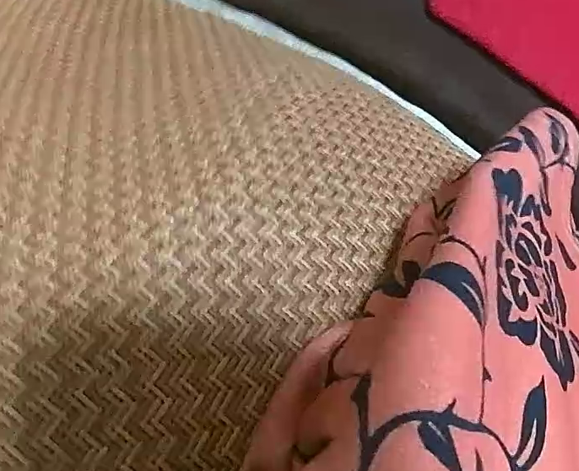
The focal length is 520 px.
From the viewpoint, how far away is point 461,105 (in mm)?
384

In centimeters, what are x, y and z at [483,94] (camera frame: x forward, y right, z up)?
(37.8, 14.4, 11.7)

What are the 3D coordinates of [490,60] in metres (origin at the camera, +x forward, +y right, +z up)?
(0.373, 0.149, 0.146)

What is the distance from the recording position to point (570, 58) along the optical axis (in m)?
0.354

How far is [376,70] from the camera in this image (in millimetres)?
394

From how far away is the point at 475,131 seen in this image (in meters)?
0.385

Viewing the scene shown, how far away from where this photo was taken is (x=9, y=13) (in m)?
0.279

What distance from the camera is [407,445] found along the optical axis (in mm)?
88

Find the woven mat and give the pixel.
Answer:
(63, 403)

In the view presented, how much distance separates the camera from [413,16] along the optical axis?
0.379 metres

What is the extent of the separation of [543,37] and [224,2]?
0.255 metres

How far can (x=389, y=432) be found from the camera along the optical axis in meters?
0.090
